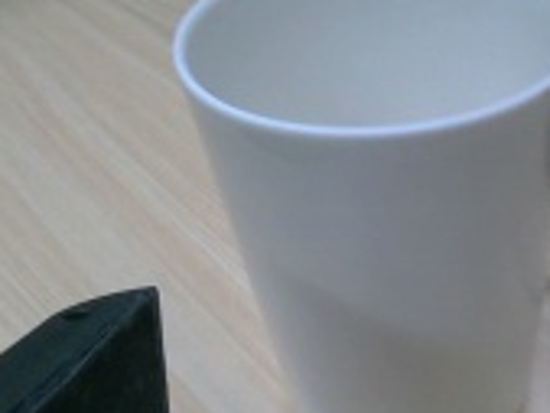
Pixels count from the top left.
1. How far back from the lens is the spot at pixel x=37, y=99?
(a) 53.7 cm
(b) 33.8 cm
(b) 33.8 cm
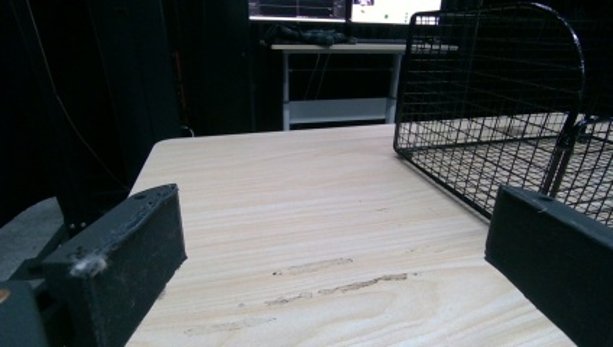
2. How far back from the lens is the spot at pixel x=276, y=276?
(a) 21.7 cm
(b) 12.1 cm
(a) 21.7 cm
